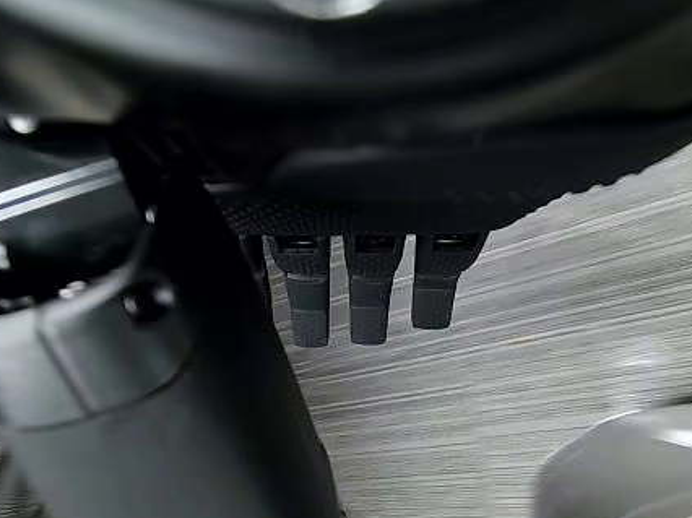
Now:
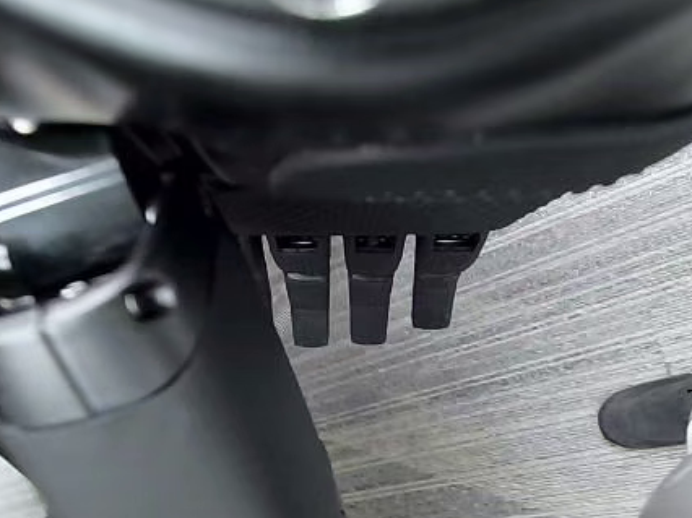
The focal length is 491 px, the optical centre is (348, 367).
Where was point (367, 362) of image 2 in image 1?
hidden
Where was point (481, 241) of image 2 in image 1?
on the gripper
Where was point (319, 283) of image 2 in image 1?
on the gripper
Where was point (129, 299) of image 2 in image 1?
on the gripper
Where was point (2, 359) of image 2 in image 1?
on the gripper
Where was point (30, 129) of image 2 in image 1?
on the gripper
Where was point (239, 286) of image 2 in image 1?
on the gripper
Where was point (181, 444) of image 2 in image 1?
on the gripper
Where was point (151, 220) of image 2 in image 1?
on the gripper
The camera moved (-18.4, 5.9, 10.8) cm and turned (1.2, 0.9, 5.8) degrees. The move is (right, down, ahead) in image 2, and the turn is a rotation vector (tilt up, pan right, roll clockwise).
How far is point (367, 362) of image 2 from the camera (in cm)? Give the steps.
Match in image 1: hidden, so can't triangulate
Estimated depth: about 70.3 cm
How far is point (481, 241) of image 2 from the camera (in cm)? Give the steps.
Match in image 1: it moves with the camera, so can't triangulate
Estimated depth: about 11.7 cm
